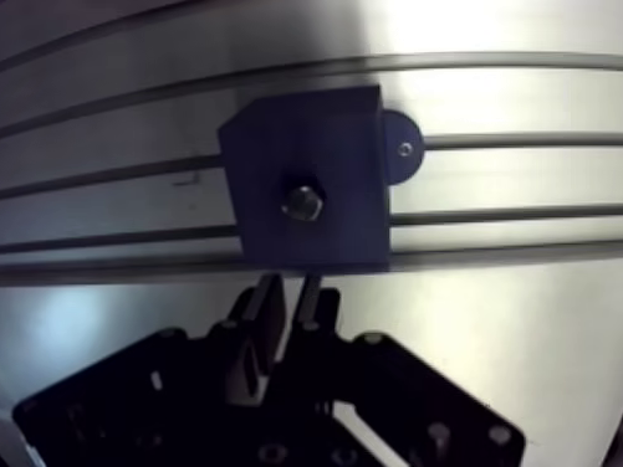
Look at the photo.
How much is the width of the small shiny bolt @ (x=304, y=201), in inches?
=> around 0.7 in
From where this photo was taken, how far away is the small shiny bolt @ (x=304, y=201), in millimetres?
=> around 211 mm
